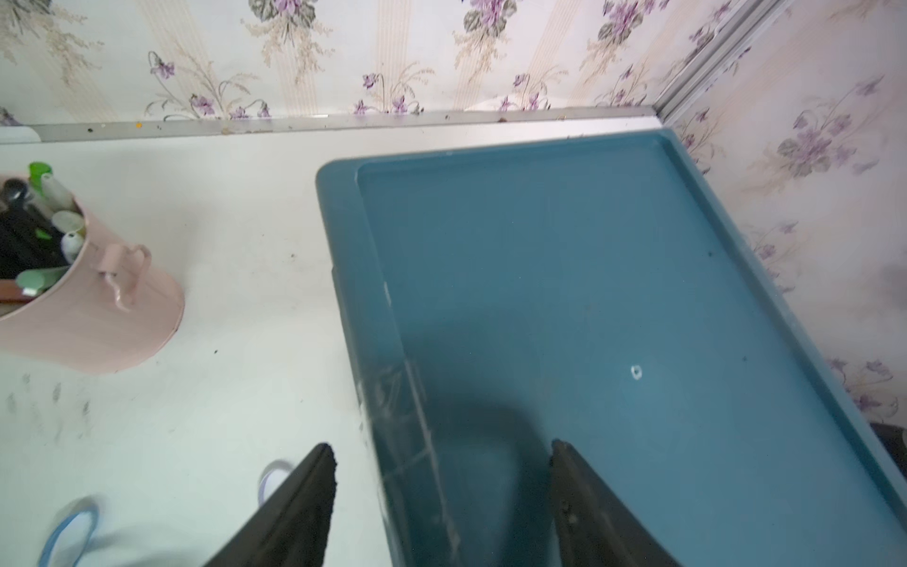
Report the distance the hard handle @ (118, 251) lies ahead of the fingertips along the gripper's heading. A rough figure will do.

Roughly 13 centimetres ahead of the tips.

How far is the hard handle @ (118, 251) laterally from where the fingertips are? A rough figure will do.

My estimate is 21 centimetres left.

